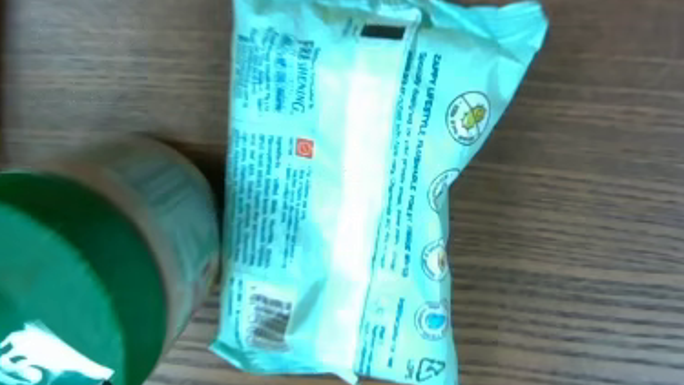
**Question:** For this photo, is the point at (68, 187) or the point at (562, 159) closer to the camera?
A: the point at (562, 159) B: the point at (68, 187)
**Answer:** B: the point at (68, 187)

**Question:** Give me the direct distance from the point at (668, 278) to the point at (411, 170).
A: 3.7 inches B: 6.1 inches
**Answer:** A: 3.7 inches

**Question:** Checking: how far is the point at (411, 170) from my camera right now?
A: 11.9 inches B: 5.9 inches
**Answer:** B: 5.9 inches

